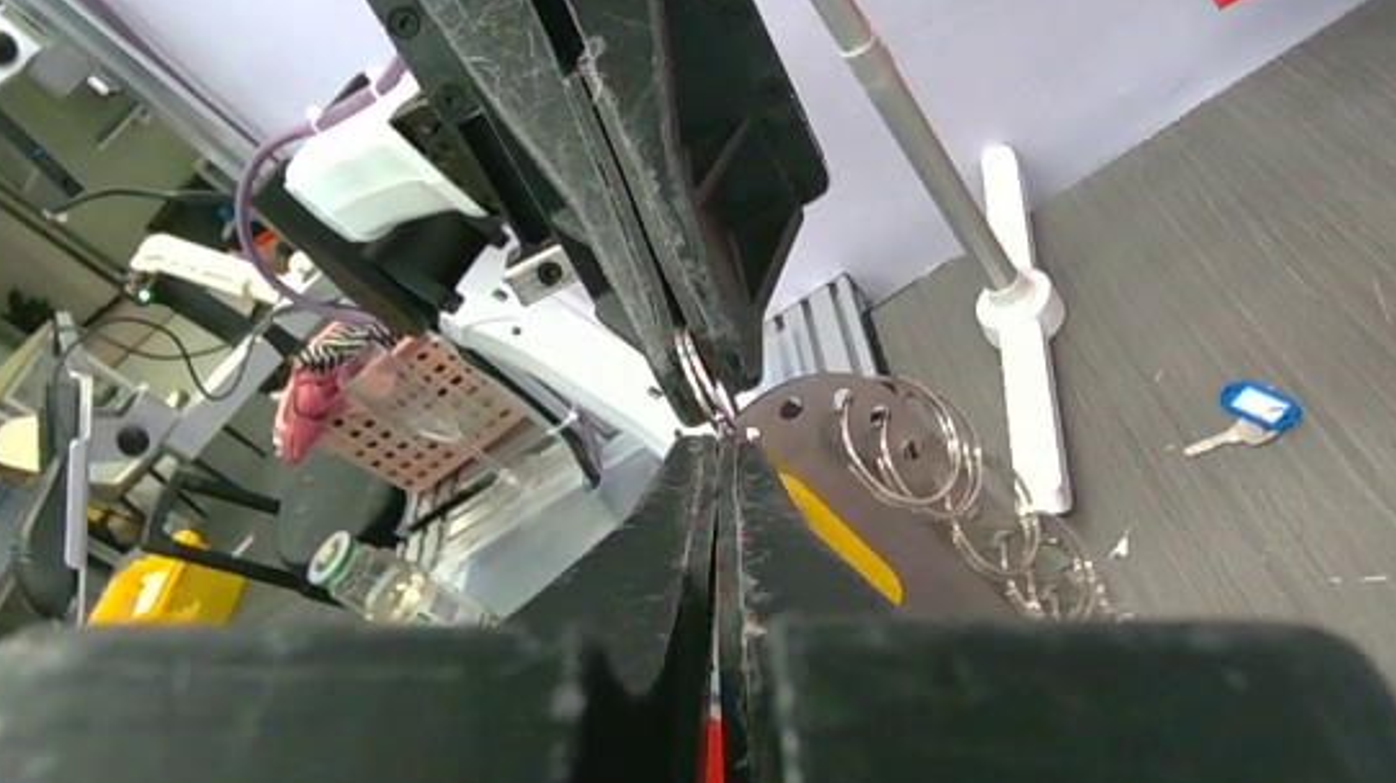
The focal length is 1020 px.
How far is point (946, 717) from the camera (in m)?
0.033
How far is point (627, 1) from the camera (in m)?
0.184
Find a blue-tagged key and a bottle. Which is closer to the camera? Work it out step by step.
Blue-tagged key: pixel (1265, 413), depth ≈ 56.8 cm
Bottle: pixel (377, 583), depth ≈ 82.9 cm
Depths: 56.8 < 82.9
Answer: blue-tagged key
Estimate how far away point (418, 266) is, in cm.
55.9
